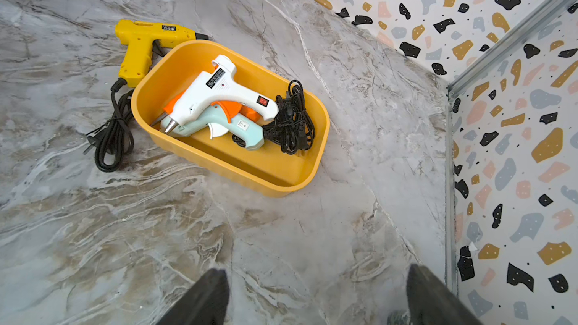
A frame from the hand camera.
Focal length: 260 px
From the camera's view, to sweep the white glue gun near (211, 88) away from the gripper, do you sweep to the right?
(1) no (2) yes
(1) no
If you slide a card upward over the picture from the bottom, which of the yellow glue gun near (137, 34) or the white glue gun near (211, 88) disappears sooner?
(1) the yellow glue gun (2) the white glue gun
(2) the white glue gun
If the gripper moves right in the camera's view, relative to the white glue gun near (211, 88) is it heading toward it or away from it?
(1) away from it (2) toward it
(1) away from it
